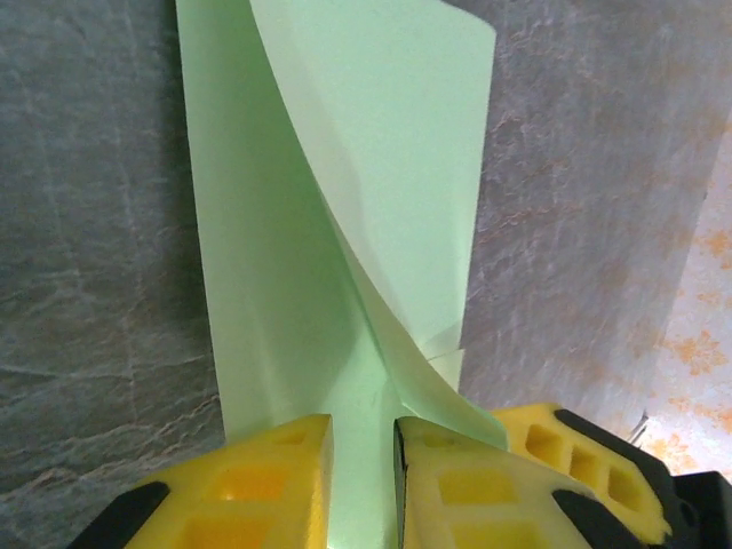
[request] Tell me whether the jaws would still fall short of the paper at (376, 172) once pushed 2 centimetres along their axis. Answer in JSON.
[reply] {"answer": true}
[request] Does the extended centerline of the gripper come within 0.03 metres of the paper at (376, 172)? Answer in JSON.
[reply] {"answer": false}
